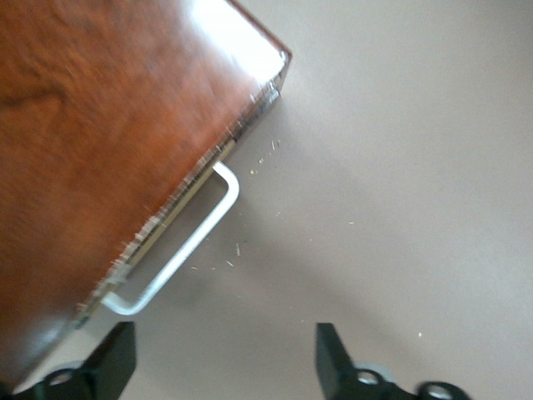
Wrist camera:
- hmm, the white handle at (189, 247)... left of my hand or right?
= left
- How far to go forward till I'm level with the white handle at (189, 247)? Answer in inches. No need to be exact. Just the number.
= 7
